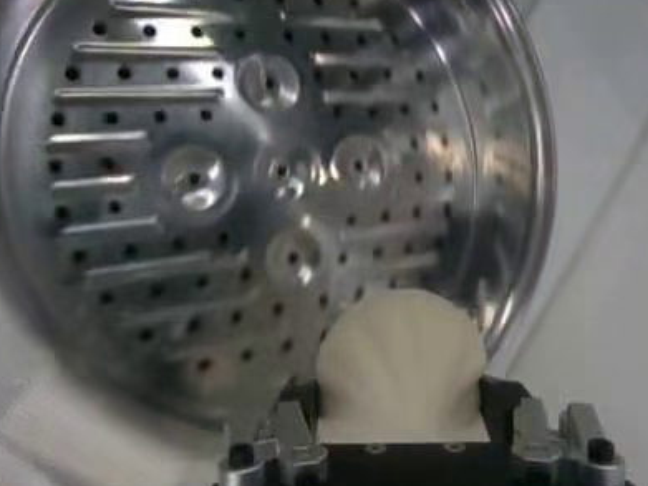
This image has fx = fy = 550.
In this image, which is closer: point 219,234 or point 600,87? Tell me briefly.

Point 219,234.

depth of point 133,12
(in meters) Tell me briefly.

Point 133,12 sits about 0.306m away.

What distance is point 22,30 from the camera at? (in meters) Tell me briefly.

Its depth is about 0.265m.

